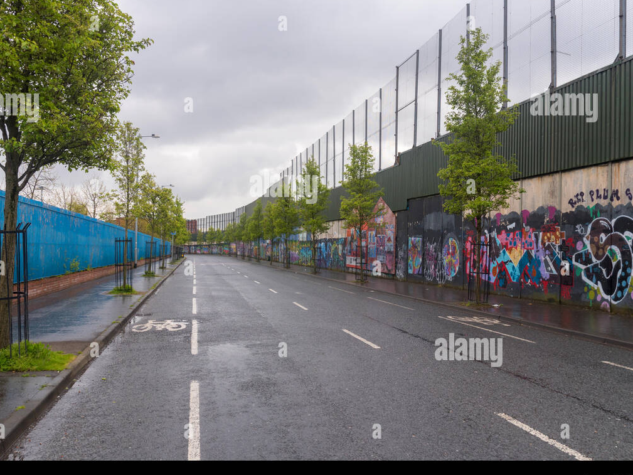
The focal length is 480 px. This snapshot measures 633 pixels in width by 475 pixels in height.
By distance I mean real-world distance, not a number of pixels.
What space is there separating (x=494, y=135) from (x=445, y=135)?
8114 mm

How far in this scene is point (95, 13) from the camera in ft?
23.7

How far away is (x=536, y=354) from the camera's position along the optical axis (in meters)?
9.16

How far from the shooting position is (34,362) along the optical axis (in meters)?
6.92

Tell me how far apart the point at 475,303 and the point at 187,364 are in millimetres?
11594

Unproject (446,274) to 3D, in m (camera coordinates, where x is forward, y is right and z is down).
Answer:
(23.93, 6.32, 1.78)

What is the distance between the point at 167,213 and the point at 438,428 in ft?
113

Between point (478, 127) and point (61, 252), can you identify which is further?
point (61, 252)

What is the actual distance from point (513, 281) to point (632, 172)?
614 centimetres

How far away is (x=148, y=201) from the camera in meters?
28.2

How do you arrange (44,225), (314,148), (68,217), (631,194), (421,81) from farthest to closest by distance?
(314,148) → (421,81) → (68,217) → (44,225) → (631,194)

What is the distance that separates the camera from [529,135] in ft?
60.8

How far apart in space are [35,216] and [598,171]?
19.0 m

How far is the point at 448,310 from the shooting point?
51.3 feet

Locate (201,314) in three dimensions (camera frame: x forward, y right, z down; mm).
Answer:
(13712, -3325, 2203)

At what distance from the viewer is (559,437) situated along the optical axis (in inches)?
201

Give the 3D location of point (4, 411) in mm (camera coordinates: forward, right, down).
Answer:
(5062, -3389, 1895)

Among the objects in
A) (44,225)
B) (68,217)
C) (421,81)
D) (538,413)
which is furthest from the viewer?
(421,81)

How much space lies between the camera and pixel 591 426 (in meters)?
5.44

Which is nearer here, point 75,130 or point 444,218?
point 75,130

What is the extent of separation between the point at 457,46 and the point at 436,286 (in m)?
12.1

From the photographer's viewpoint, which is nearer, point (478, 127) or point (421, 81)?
point (478, 127)

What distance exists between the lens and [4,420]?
4.79m
